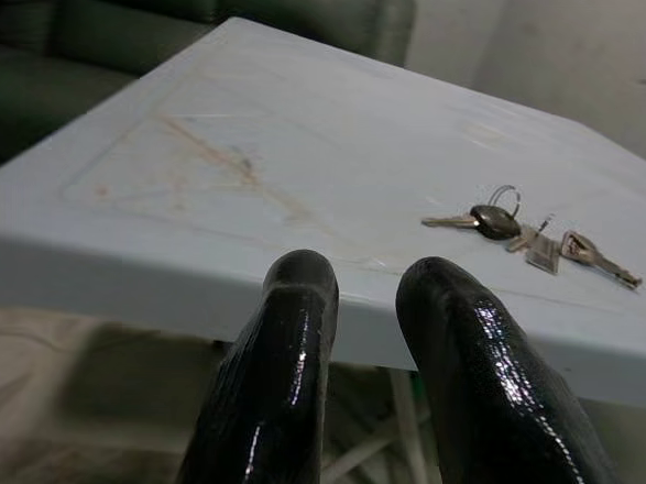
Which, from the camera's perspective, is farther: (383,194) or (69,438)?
(69,438)

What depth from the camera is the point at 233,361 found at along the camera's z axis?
6.8cm

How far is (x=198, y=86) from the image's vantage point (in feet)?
1.393

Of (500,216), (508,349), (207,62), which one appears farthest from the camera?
(207,62)

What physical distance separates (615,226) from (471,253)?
0.218 m

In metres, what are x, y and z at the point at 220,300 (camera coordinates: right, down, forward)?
(-0.045, 0.026, 0.196)

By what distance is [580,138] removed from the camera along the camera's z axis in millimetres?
764

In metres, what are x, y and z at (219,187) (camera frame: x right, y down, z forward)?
(-0.062, -0.033, 0.265)

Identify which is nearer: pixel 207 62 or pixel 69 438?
pixel 207 62

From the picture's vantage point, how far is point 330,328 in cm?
8.5

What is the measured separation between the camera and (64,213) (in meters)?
0.204

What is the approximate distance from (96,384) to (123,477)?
7.83 inches

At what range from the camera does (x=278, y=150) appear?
0.340 metres

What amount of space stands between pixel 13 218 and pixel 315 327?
18.0 cm

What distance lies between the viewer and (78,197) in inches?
8.62

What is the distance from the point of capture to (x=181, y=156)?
0.937 ft

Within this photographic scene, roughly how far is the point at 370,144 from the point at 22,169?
27.9cm

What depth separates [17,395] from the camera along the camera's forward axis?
87.5cm

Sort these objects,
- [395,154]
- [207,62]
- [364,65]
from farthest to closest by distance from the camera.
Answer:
1. [364,65]
2. [207,62]
3. [395,154]

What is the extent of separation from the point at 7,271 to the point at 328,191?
18.4cm

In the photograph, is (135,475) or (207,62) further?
(135,475)

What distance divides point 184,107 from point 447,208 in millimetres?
229

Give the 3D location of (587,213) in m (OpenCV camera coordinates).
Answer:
(0.251, -0.027, 0.406)
